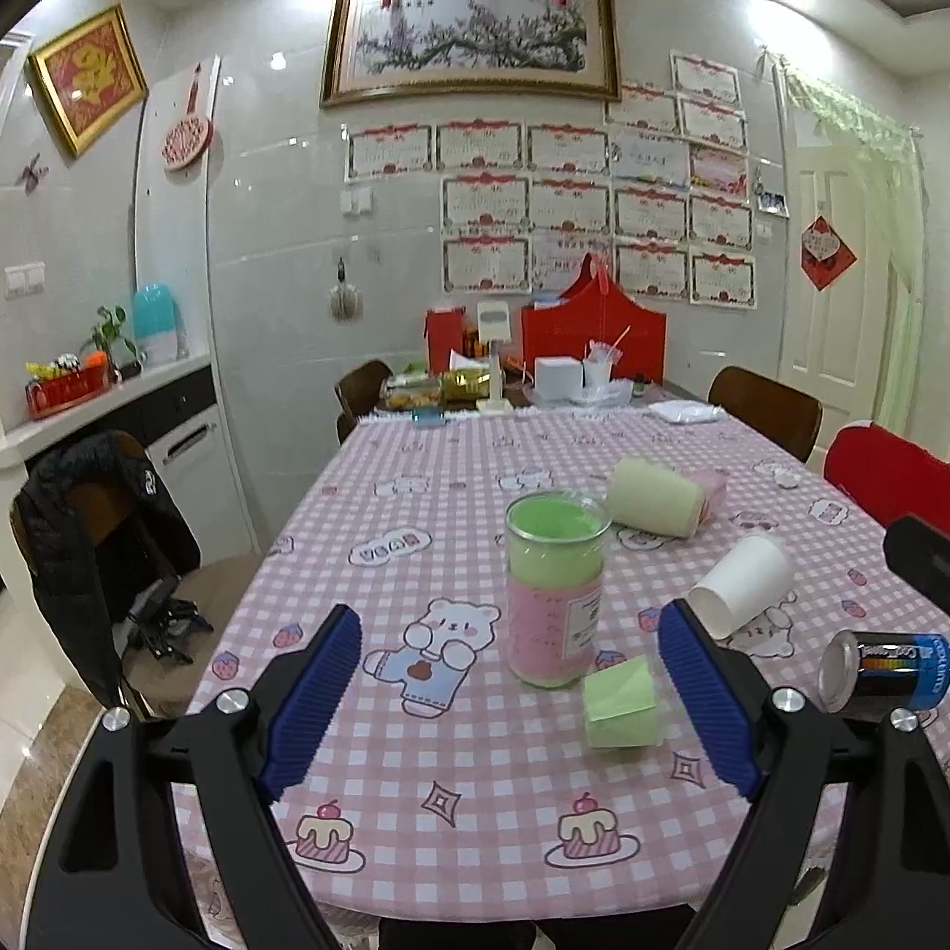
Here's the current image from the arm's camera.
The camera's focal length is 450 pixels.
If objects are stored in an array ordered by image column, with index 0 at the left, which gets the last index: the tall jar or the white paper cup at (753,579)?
the white paper cup

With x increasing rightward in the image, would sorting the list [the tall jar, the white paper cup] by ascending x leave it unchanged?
yes

